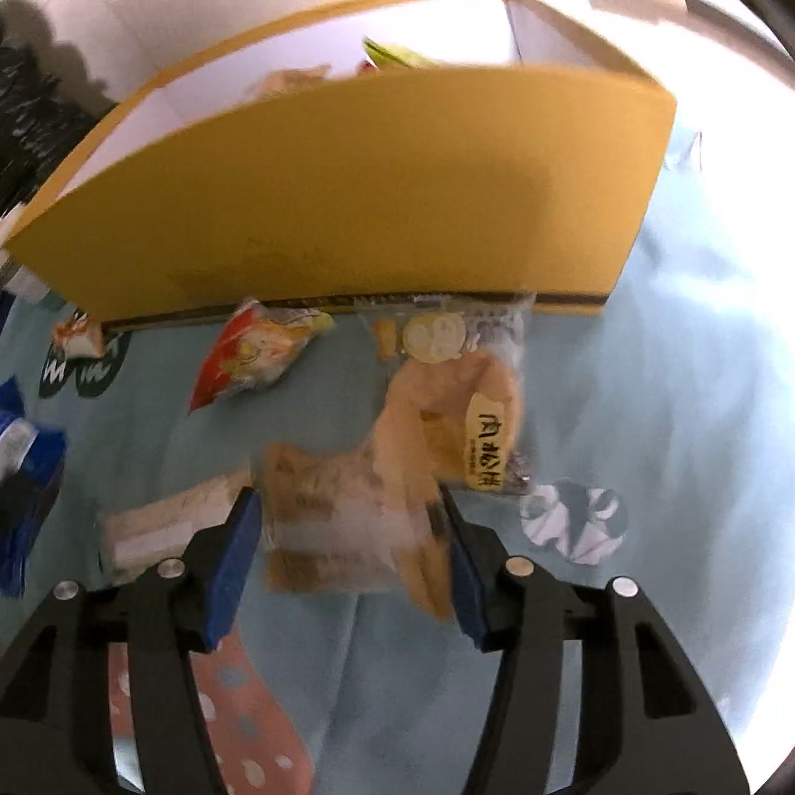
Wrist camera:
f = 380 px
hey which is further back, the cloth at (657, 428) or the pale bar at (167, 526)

The pale bar, by depth.

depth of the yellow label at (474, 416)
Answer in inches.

Looks like 4.8 in.

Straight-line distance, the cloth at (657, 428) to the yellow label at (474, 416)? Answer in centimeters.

That's roughly 9.1 cm.

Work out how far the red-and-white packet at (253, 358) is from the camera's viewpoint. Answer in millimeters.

Estimated at 155 mm.

